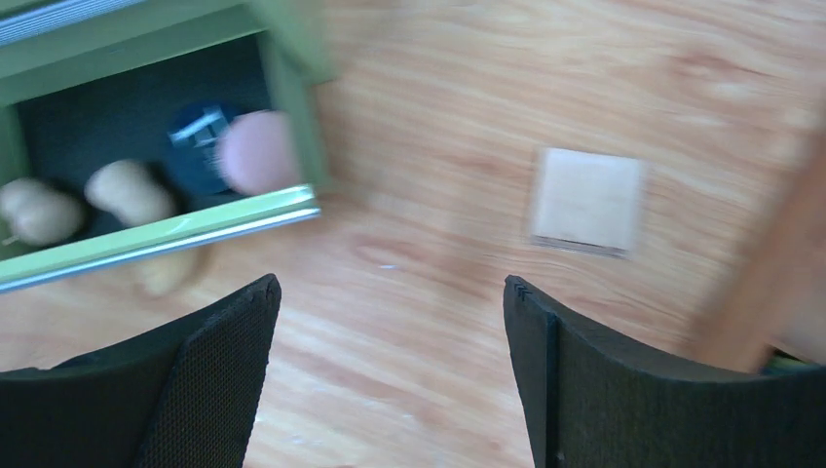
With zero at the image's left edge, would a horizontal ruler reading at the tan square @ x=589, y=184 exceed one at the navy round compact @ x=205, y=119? Yes
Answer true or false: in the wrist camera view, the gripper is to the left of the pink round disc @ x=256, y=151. False
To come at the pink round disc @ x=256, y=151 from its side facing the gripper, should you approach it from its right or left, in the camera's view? Right
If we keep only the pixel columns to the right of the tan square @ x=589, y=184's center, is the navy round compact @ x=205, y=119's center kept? No
